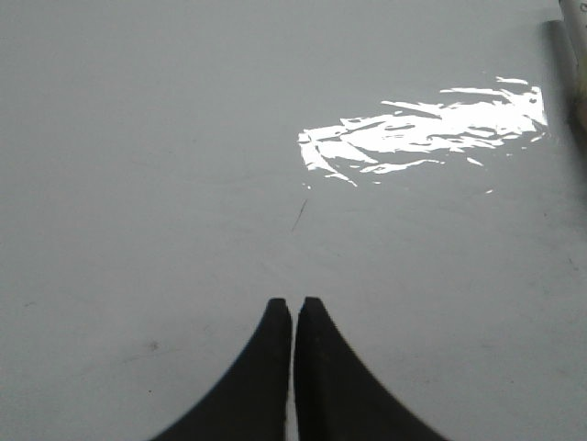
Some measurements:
how about the short thin dark stroke at 300,215, is it farther than 44 centimetres from the camera
Write 1 for yes and 0 for no. 0
point 119,184 further from lens than point 500,331
Write 1 for yes and 0 for no. 1
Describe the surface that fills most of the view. A plain, pale grey, slightly scuffed surface.
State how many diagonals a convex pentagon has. A convex pentagon has five diagonals.
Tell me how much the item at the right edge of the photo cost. Can't tell from the photo.
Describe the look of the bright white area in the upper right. Streaky and jagged, like glare.
